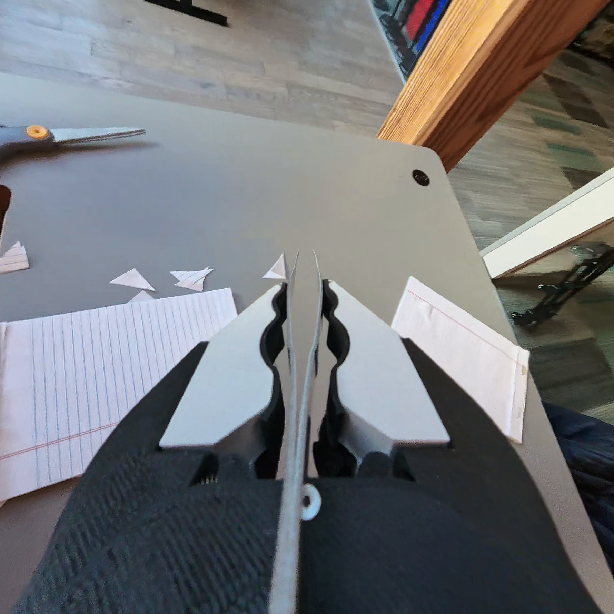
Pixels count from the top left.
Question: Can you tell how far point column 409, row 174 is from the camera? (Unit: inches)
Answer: 18.2 in

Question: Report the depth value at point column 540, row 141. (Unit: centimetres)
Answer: 304.9 cm

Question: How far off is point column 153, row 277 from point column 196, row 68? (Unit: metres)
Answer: 2.283 m

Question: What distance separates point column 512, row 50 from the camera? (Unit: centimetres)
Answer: 51.2 cm

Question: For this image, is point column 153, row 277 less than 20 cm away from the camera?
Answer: no

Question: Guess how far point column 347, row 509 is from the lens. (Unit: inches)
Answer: 1.9 in

